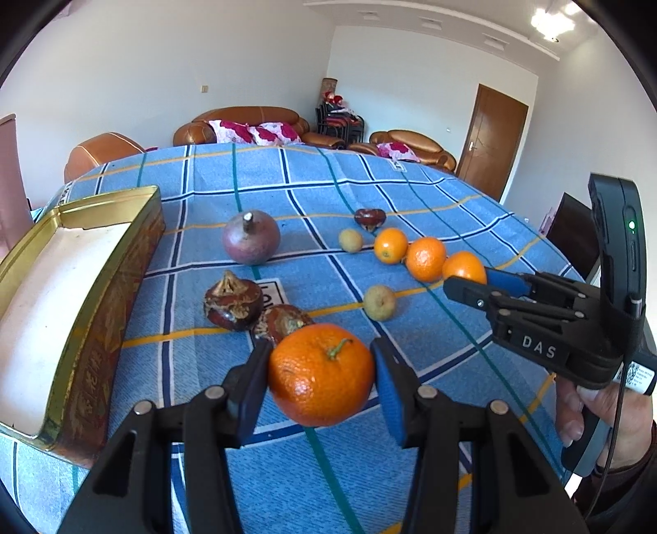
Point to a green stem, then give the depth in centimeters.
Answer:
[334,352], 9.4 centimeters

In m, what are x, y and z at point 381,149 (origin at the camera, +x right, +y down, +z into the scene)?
(0.796, -1.737, 2.936)

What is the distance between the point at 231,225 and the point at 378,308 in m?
0.14

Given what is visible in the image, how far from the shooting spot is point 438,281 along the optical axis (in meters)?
0.24

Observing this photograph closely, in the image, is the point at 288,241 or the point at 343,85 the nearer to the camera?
the point at 288,241

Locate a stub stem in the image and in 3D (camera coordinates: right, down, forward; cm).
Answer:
(251, 237), at (-5.6, -3.5, 19.5)

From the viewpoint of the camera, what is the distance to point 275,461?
0.331ft

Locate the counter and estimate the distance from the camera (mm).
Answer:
(410,197), 403 mm

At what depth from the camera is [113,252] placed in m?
0.13

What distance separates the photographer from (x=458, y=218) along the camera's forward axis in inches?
14.89

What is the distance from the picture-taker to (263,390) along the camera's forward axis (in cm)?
8.9

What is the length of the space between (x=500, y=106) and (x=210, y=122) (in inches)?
158.74

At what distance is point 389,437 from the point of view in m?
0.12

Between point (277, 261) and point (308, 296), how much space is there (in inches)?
2.10

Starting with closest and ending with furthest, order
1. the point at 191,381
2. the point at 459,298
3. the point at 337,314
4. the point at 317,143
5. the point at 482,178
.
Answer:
the point at 191,381 → the point at 459,298 → the point at 337,314 → the point at 317,143 → the point at 482,178

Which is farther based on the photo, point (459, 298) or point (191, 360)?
point (459, 298)

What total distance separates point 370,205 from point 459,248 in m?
0.15

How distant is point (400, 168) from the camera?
43.9cm

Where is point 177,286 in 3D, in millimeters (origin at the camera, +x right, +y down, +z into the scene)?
(-120, 5, 185)

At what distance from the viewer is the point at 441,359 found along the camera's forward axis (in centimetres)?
16.6
